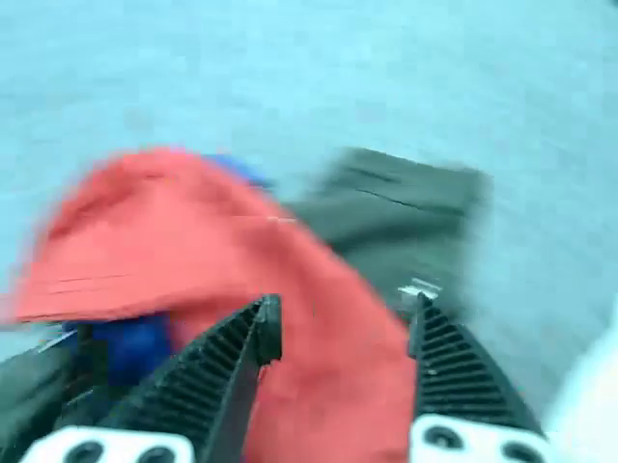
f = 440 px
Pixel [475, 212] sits 12.2 inches from the camera.
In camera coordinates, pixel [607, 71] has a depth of 13.5 inches.
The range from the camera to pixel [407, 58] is 13.2 inches.
